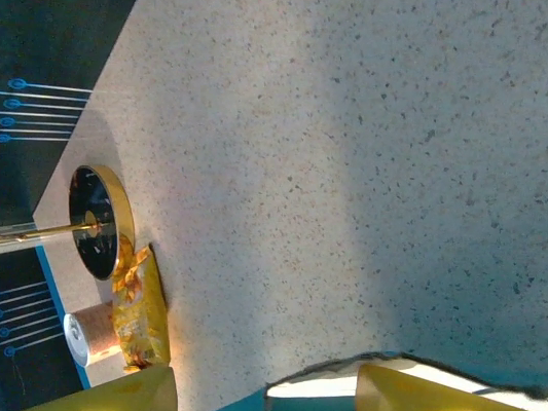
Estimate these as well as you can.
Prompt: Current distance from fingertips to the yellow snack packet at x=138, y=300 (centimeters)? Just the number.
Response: 41.7

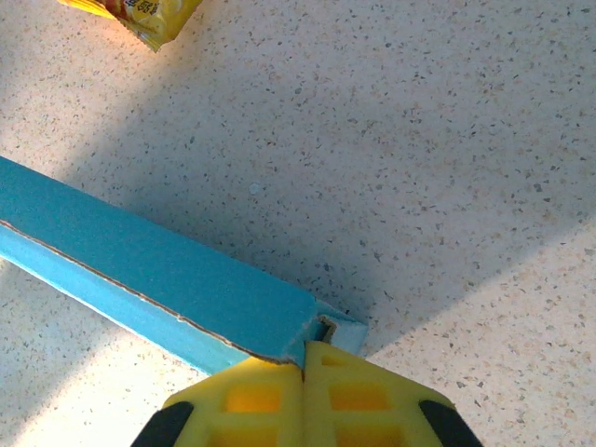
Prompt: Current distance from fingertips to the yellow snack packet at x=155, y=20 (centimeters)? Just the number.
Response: 25.4

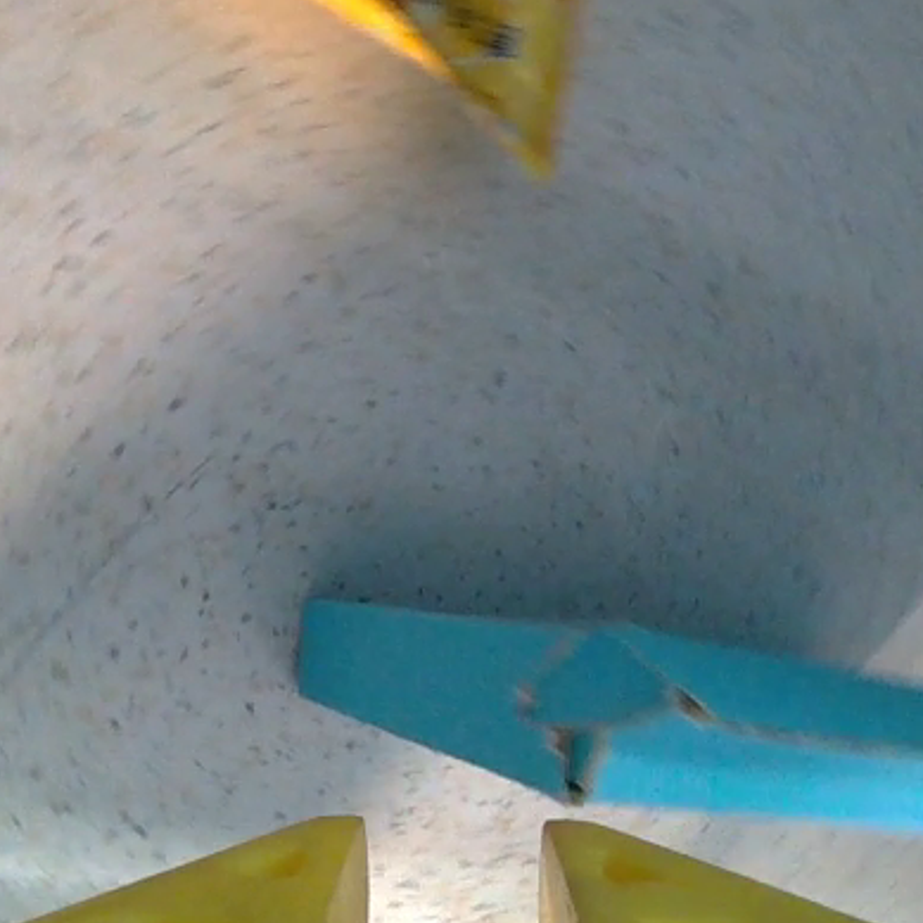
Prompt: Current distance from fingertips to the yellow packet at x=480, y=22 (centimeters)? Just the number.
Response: 20.7

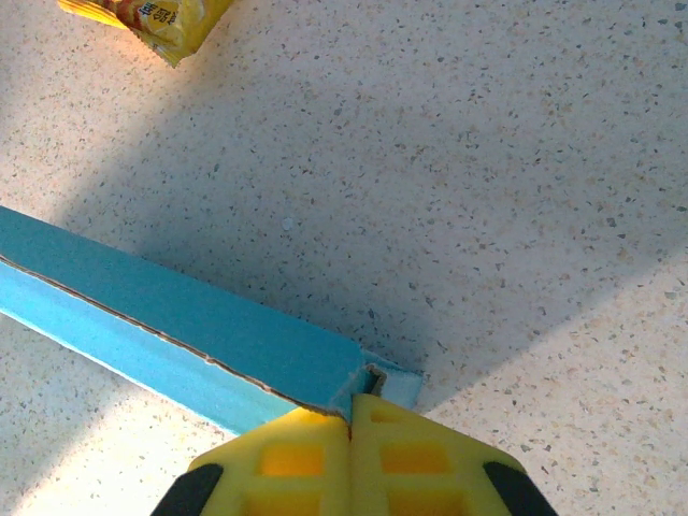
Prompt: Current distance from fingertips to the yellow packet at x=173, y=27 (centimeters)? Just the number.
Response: 25.6

